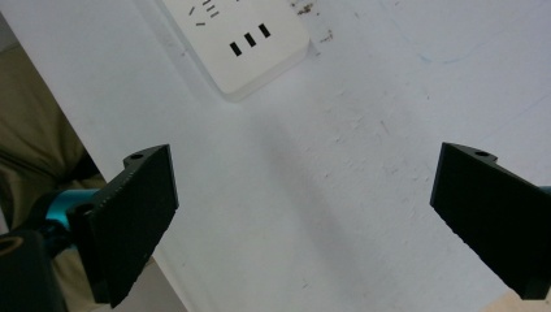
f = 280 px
Where along the depth axis is the spot at pixel <161, 221>, counting from the camera? The spot at pixel <161, 221> sits about 3.5 in away.
Depth to the spot at pixel <447, 83>, please. Somewhere near 10.1 in.
how far away is the spot at pixel <161, 221> from the spot at pixel <306, 200> The distance is about 6.9 in.
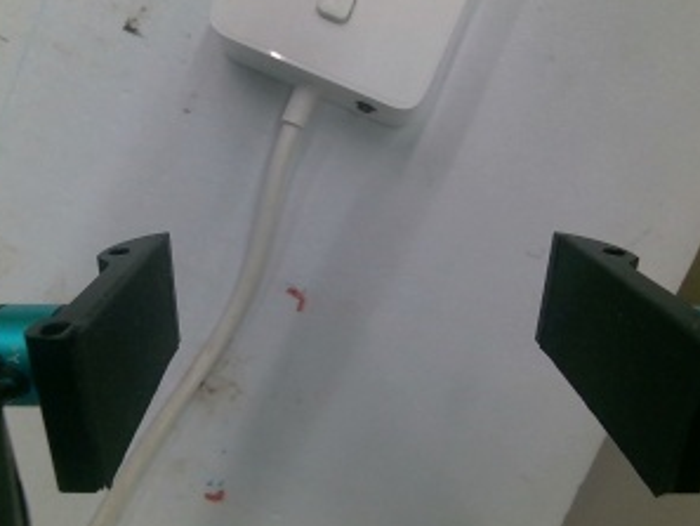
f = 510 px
Where along the depth axis is the spot at pixel <510, 454>, counting from the camera? The spot at pixel <510, 454> sits about 9.0 in away.
Depth to the spot at pixel <599, 369>, please. Somewhere near 3.7 in.
how far away is the spot at pixel <185, 385> from the spot at pixel <599, 369> The distance is about 6.9 in.
